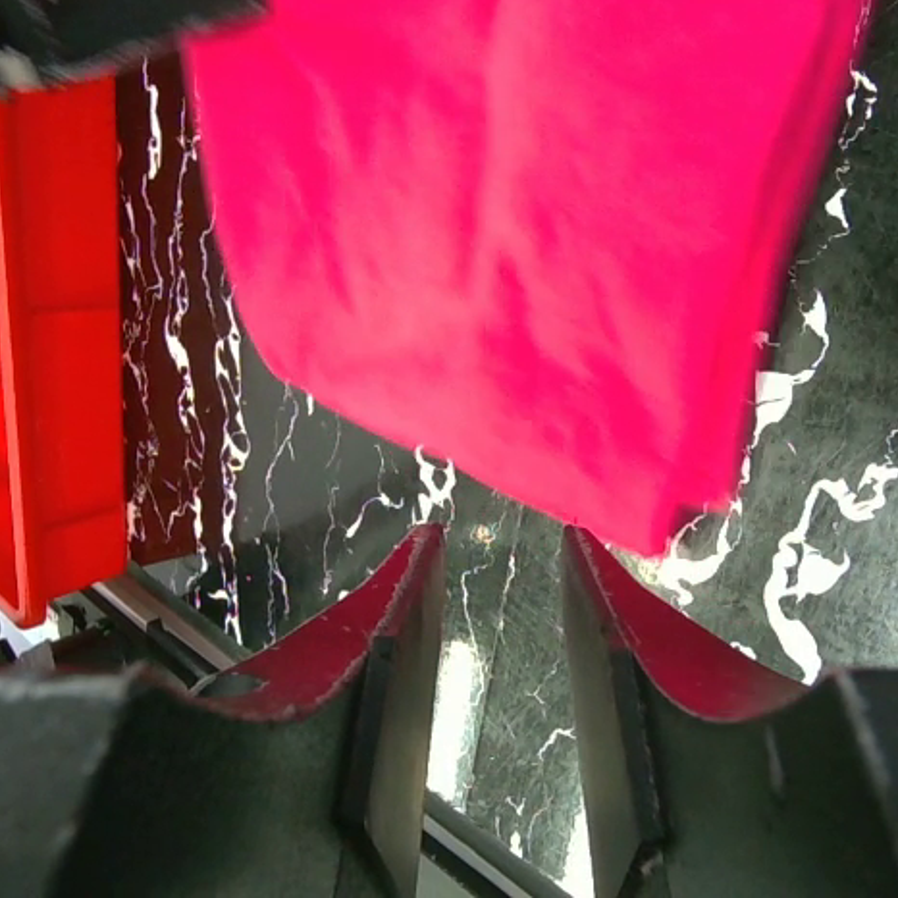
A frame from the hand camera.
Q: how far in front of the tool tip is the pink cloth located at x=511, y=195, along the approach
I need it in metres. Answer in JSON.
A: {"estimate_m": 0.158}
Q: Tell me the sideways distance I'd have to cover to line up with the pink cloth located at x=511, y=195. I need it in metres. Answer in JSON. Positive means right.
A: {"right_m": 0.003}
